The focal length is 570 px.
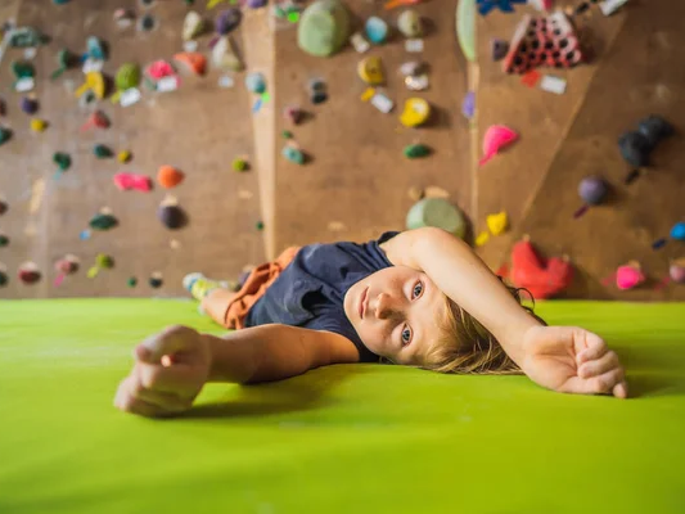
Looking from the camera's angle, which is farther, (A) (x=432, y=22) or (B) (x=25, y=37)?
(B) (x=25, y=37)

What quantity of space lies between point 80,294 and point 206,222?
31.4 inches

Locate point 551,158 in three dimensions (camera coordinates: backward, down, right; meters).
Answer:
(-2.36, -0.41, 0.87)

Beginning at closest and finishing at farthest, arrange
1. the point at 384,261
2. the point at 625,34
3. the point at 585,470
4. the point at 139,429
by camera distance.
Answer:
1. the point at 585,470
2. the point at 139,429
3. the point at 384,261
4. the point at 625,34

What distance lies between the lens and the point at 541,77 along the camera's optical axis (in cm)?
235

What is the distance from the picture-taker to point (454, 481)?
431 mm

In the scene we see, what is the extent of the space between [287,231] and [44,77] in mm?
1631

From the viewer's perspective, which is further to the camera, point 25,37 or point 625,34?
point 25,37

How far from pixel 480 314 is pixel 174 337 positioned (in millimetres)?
419

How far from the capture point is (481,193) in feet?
7.95

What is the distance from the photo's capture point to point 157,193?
9.65ft

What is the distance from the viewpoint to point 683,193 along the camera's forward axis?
229cm

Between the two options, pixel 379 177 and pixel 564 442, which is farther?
pixel 379 177

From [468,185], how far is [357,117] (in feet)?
1.97

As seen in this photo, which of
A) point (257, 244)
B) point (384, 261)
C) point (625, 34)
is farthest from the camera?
point (257, 244)

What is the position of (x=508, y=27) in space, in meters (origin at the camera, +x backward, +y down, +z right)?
(-2.38, -0.96, 0.69)

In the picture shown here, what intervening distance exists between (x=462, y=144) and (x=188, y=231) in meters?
1.41

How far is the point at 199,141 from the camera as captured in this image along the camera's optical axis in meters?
2.90

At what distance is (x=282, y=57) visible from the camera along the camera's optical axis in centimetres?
270

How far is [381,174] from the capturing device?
2630mm

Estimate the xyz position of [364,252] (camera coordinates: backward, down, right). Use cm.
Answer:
(-123, -1, 5)

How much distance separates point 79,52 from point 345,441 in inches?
124

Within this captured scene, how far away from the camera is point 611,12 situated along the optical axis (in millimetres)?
2285
